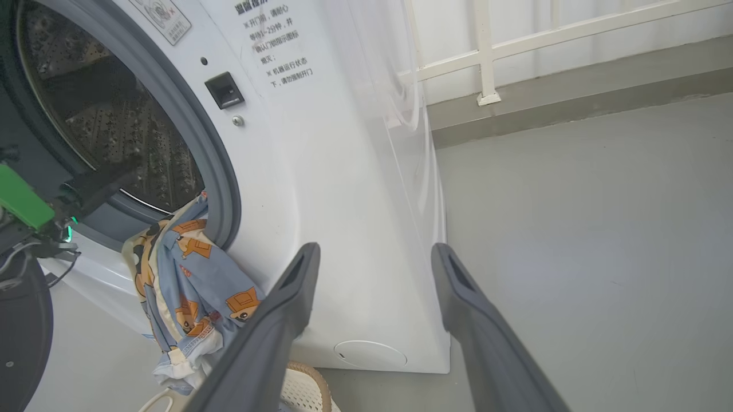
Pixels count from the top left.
Question: How much distance separates the camera from the spot at x=106, y=89?
Answer: About 18.1 inches

Question: what depth is the spot at x=488, y=282 at
Answer: About 18.9 inches

Question: depth of the spot at x=532, y=52
Answer: About 32.9 inches

Question: please estimate depth for the spot at x=642, y=248
Answer: About 16.8 inches

Question: Which is the closer of the two, the spot at x=198, y=243 or the spot at x=478, y=215?
Answer: The spot at x=198, y=243

